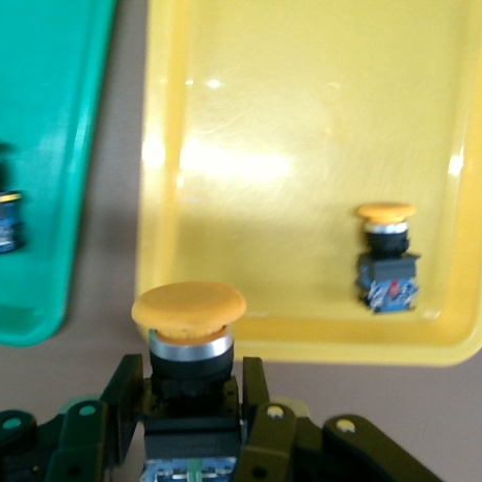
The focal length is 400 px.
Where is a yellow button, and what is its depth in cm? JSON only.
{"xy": [191, 310], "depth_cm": 13.6}
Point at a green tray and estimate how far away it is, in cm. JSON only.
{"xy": [0, 61], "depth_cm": 28.0}
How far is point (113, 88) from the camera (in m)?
0.29
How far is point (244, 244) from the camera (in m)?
0.31
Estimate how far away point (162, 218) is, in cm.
28.0
